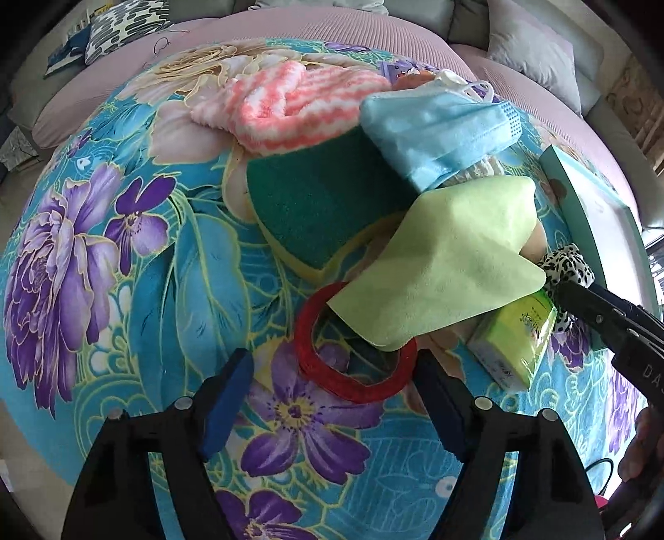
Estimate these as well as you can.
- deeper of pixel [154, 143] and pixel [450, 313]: pixel [154, 143]
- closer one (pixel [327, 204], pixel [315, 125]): pixel [327, 204]
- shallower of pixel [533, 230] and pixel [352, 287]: pixel [352, 287]
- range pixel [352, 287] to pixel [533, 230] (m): 0.15
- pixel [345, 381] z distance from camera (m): 0.11
